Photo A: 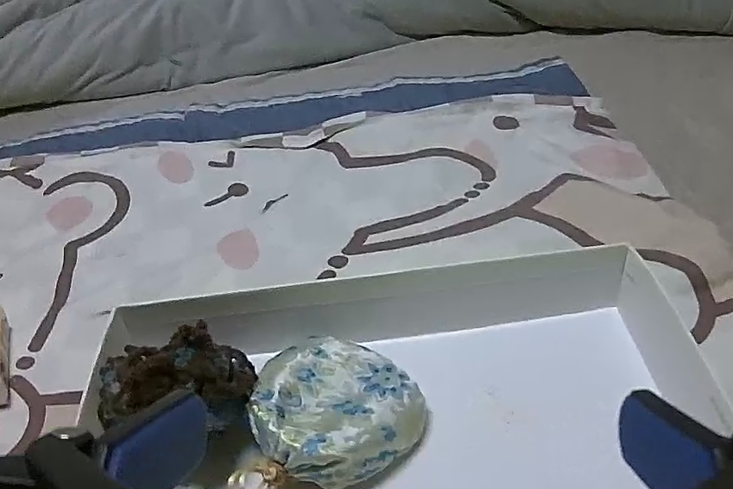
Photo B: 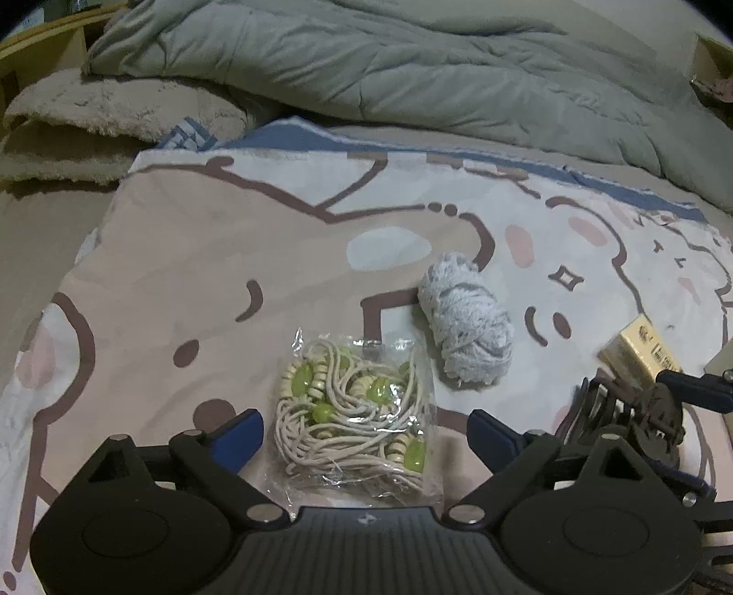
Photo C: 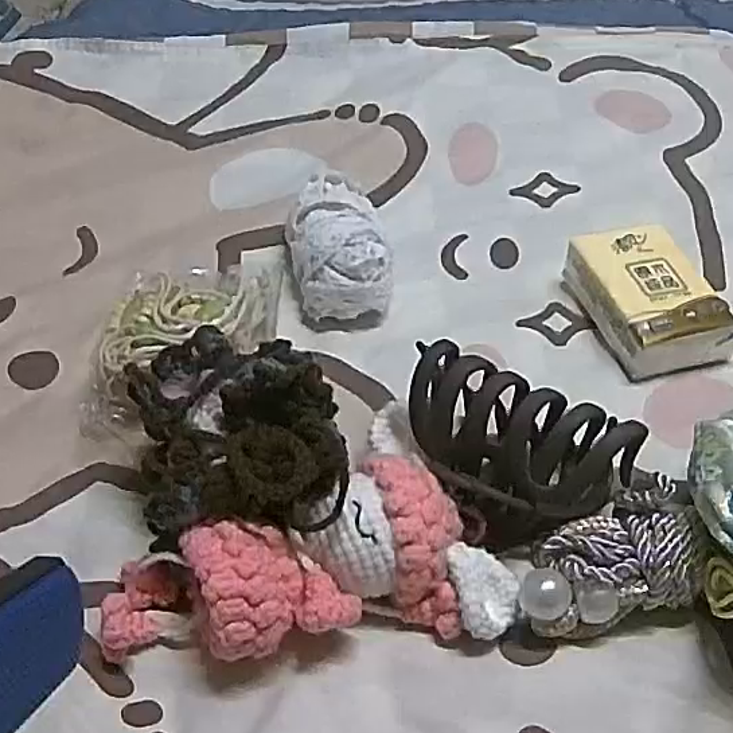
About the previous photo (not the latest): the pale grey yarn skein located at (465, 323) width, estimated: 2 inches
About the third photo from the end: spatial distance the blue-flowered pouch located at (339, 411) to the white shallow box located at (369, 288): 3 inches
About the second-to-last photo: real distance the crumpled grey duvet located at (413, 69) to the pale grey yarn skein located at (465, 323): 18 inches
